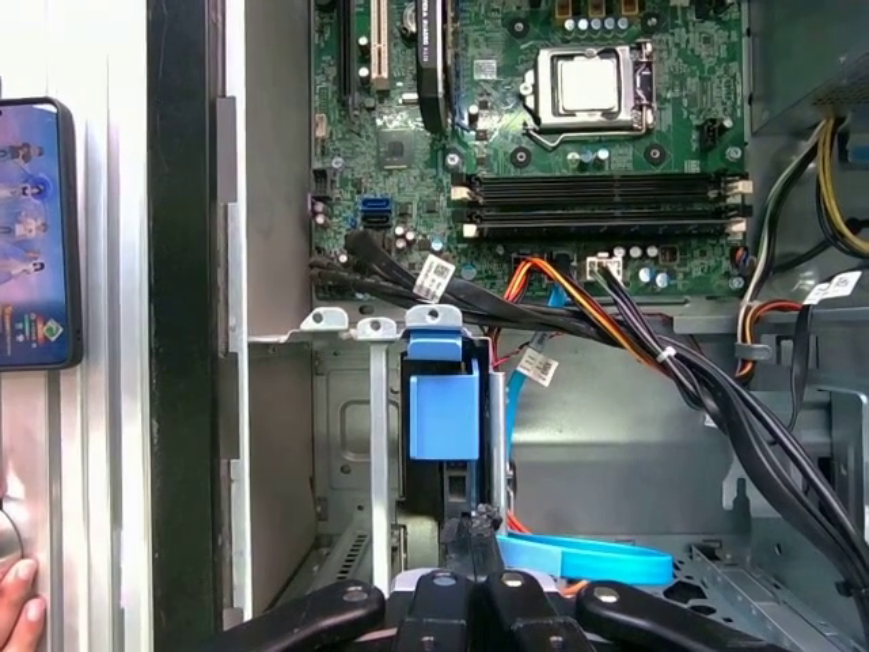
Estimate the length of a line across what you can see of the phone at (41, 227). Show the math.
Real size ≈ 16.7 cm
Edge pixels: (41, 98), (41, 370)
Apparent size = 370 - 98 = 272 px
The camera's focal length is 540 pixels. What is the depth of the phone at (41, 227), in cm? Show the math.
Depth = focal length × real size / apparent size = 540 × 16.7 / 272 = 33.2 cm
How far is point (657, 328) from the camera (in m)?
0.310
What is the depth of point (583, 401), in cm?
32.2
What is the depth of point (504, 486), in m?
0.179
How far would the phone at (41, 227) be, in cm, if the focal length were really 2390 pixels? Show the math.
Depth = focal length × real size / apparent size = 2390 × 16.7 / 272 = 146.7 cm
